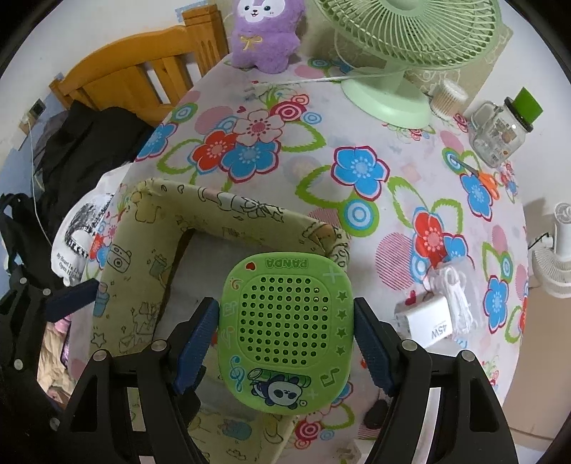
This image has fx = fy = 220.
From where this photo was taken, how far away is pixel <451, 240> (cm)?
approximately 22.6 cm
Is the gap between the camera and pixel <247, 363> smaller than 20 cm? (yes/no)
yes
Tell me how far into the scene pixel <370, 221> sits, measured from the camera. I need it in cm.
approximately 23.3 cm
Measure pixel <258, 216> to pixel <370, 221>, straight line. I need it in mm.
approximately 149 mm
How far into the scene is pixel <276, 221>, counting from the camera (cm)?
approximately 13.6 cm
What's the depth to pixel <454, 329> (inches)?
approximately 6.7 in
